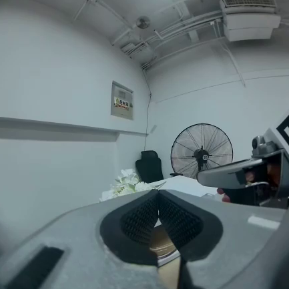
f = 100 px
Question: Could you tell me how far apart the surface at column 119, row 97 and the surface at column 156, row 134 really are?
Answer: 96.8 centimetres

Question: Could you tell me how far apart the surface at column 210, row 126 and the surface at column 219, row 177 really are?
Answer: 112.7 centimetres

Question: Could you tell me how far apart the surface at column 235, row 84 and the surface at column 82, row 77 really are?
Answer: 217.7 centimetres

